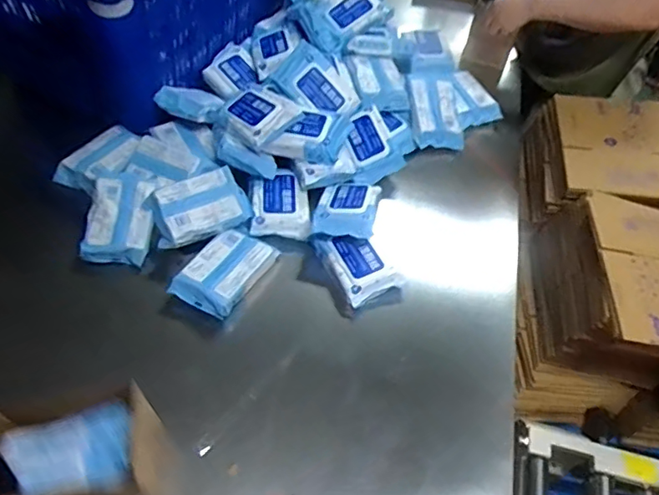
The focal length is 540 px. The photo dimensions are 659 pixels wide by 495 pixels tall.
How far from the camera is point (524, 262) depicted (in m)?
1.079

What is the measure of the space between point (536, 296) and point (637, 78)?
643 millimetres

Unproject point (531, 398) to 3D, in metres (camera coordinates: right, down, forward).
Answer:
(0.371, 0.277, 0.985)

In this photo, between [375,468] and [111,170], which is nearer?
[375,468]

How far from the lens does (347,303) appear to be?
2.950 feet

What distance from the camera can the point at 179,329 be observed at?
3.147 ft

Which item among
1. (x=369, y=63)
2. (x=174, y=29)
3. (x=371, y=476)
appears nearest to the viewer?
(x=371, y=476)

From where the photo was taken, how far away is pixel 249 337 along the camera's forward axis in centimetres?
90.3

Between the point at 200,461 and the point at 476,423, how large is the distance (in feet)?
1.332

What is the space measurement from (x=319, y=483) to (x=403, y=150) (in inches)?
25.81

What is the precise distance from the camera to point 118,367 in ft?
3.514

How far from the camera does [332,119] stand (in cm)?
102.1

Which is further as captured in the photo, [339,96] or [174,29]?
[339,96]

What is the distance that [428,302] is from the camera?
0.943 m

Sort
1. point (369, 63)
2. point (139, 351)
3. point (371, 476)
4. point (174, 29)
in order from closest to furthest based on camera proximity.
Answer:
point (371, 476) → point (174, 29) → point (139, 351) → point (369, 63)

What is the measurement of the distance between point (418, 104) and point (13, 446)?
35.96 inches

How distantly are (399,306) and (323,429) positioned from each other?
0.840 feet

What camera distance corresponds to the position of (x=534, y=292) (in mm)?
1034

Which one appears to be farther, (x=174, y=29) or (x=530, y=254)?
(x=530, y=254)

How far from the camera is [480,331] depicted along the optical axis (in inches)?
36.04

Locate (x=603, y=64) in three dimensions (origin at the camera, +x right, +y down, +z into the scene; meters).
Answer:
(0.621, -0.414, 1.215)

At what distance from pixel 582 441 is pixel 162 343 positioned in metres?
0.737

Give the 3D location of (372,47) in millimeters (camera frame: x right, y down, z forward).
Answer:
(96, -442, 1186)
